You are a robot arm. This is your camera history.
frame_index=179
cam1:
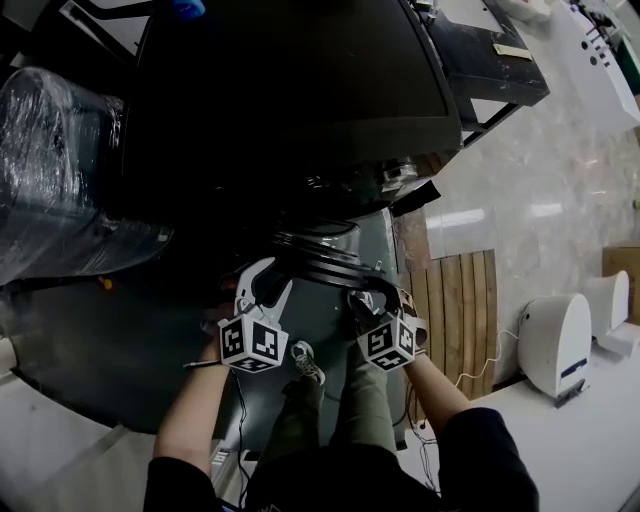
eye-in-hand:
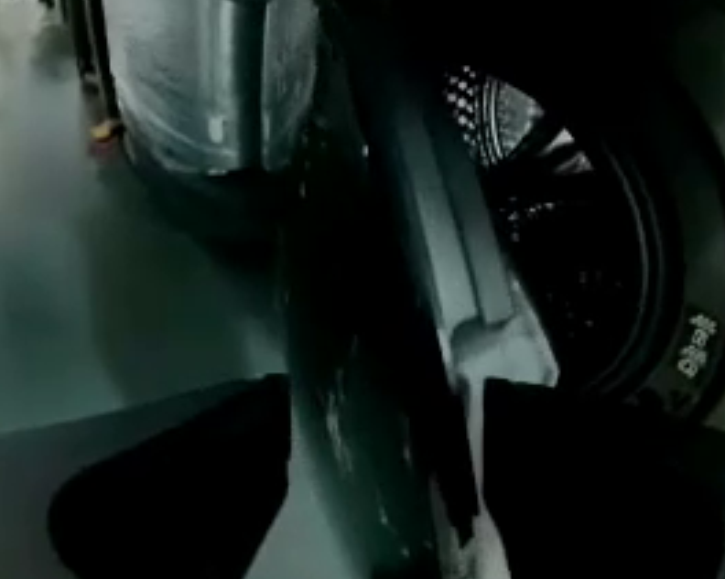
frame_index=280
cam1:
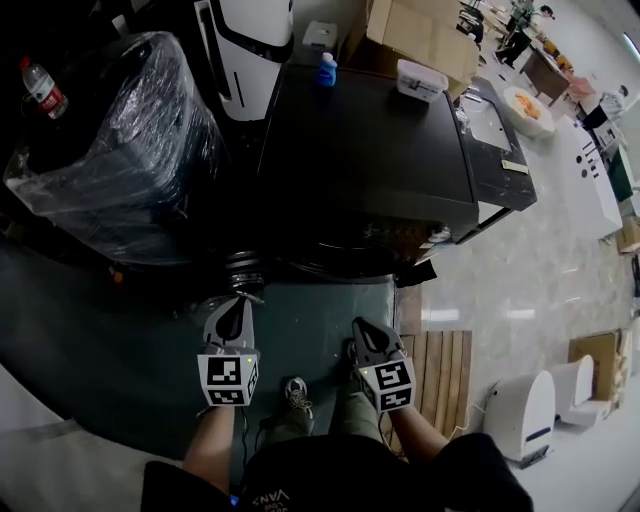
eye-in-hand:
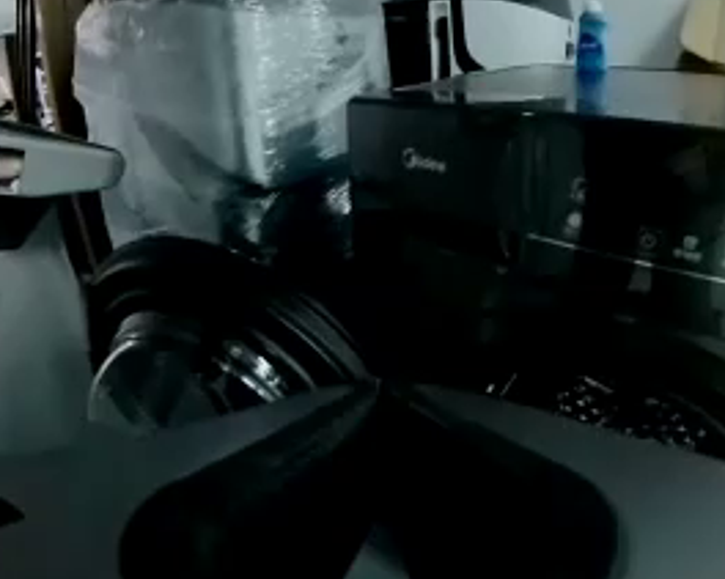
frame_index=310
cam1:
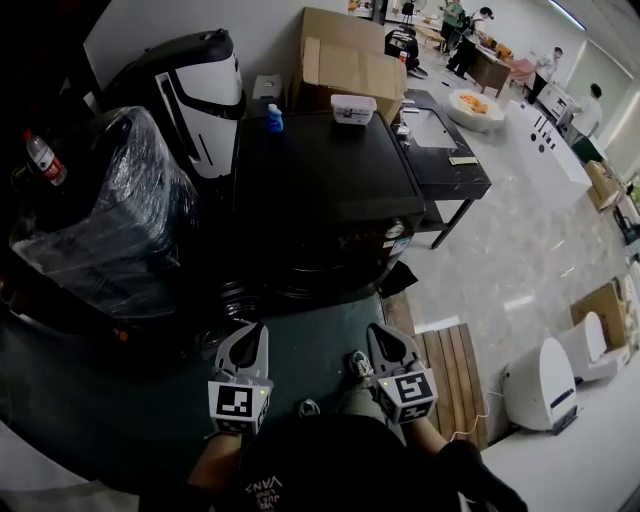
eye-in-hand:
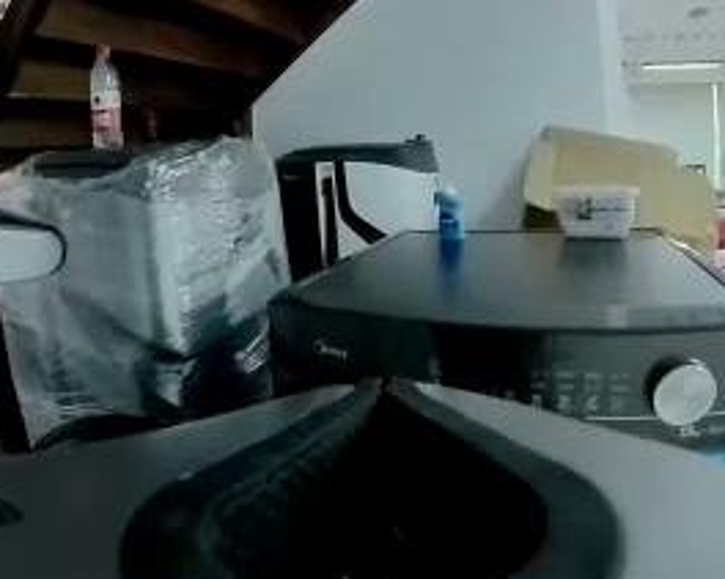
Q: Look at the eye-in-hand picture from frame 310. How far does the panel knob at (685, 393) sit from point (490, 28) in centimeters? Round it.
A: They're about 171cm apart.
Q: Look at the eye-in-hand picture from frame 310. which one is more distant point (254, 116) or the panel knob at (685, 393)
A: Point (254, 116) is more distant.
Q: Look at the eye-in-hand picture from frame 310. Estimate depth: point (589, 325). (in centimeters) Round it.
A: Depth: 39cm.
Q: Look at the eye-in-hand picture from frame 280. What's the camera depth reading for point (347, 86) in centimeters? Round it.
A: 72cm, roughly.
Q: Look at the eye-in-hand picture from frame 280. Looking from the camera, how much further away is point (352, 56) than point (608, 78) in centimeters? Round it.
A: Point (352, 56) is 27cm farther back.
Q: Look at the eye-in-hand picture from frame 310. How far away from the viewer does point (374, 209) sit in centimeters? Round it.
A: The depth is 140cm.
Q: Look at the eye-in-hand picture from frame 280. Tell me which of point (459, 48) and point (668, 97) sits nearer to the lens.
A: point (668, 97)
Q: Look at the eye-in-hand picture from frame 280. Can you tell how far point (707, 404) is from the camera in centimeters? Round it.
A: 27cm or so.
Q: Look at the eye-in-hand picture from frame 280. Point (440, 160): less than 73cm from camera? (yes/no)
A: Yes
